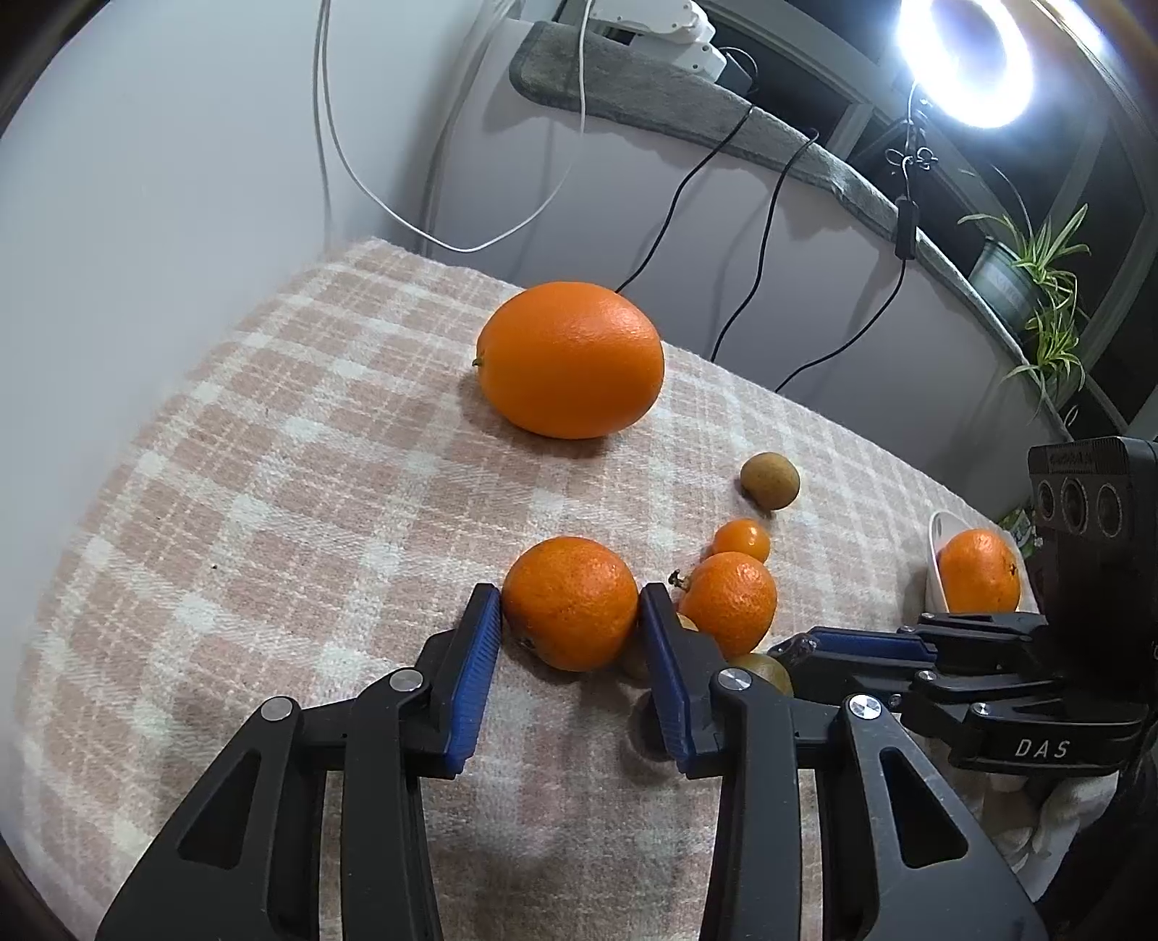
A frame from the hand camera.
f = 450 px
(1) Ranking the small brown fruit @ column 769, row 478 and the large orange @ column 569, row 360 by distance from the camera, which comes out farther?
Solution: The small brown fruit.
(2) The large orange @ column 569, row 360 width?
Solution: 7.3 centimeters.
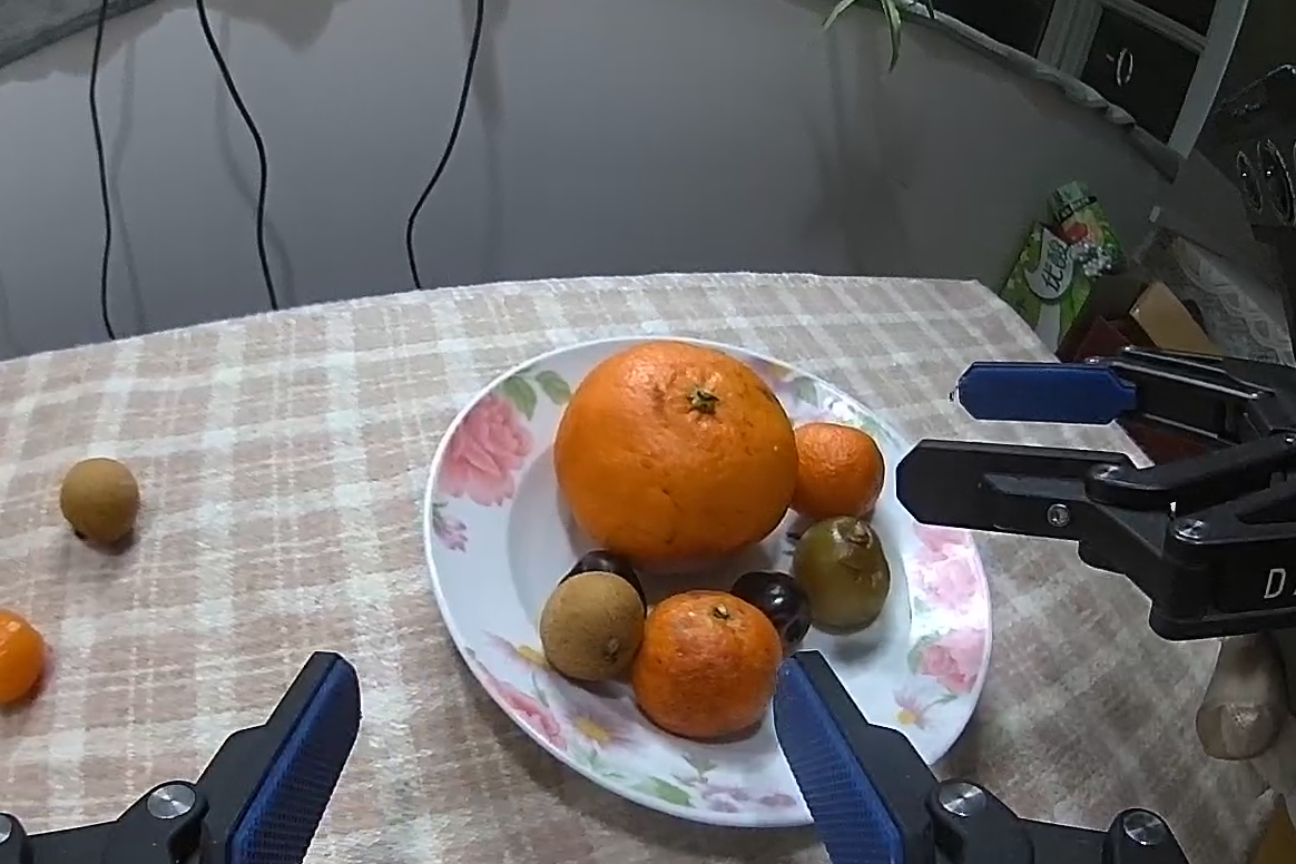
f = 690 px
(3) Ranking the plate @ column 502, row 537 and the kiwi @ column 589, row 627 by distance from the camera, which comes out farther?
Solution: The plate.
(4) The kiwi @ column 589, row 627 width?
Solution: 2.5 centimeters.
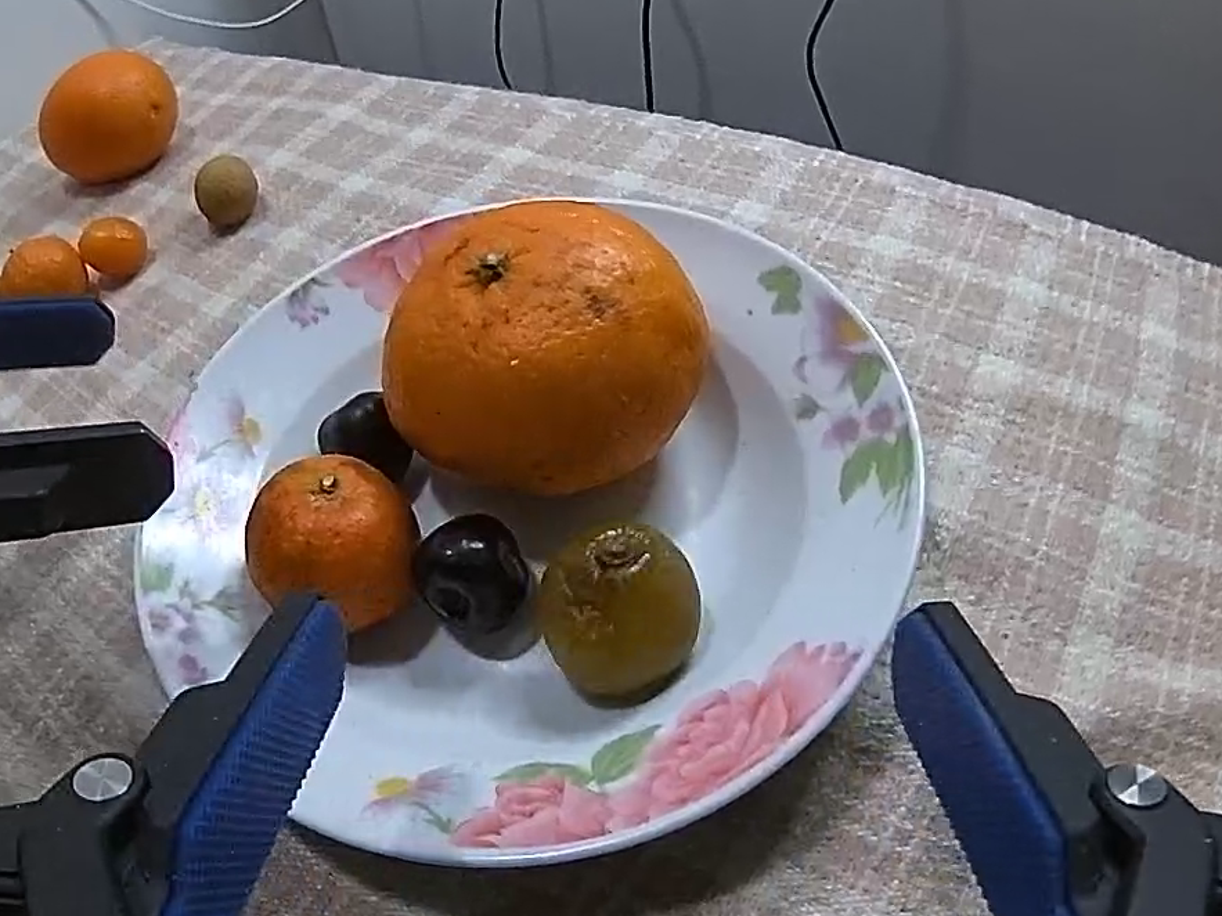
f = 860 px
(5) Ranking the plate @ column 786, row 480 and the dark fruit @ column 617, row 599 by distance from the camera, which comes out farther?
Solution: The plate.
(6) The dark fruit @ column 617, row 599 width?
Solution: 3.2 centimeters.
